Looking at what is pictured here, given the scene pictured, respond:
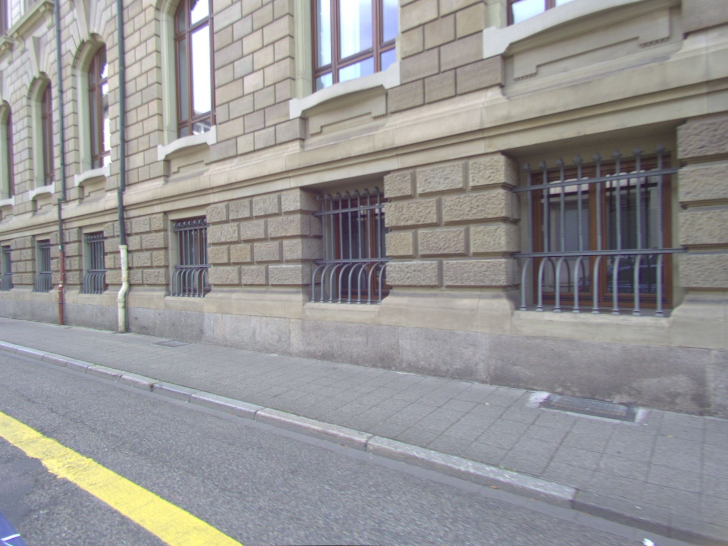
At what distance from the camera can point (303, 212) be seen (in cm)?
729

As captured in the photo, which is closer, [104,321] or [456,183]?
[456,183]

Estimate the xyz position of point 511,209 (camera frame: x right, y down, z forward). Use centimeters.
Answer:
(169, -72, 538)

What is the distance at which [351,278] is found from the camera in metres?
8.15

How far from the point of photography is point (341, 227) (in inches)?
306

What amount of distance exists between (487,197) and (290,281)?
3405 mm

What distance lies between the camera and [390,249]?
624 cm

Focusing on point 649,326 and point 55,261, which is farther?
point 55,261

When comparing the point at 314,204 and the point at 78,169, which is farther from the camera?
the point at 78,169

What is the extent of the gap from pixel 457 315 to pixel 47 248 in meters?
13.9

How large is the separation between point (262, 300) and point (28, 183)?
11925 millimetres

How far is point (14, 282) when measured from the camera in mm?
14979

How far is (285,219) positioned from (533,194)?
12.2 feet

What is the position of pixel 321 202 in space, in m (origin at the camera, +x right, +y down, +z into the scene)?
(-0.72, -1.15, 7.53)

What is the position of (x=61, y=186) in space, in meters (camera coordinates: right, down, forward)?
(-8.92, -2.47, 12.82)

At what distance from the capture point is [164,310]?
940cm

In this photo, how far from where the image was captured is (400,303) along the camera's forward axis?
20.1ft

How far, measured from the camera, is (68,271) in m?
12.5

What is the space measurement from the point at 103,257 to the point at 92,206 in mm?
1349

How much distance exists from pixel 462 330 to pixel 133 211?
8.34m

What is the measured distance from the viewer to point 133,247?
33.7ft

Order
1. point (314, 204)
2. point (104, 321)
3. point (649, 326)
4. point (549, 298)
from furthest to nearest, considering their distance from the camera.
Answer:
1. point (104, 321)
2. point (314, 204)
3. point (549, 298)
4. point (649, 326)

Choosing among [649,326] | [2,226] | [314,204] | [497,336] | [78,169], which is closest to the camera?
[649,326]
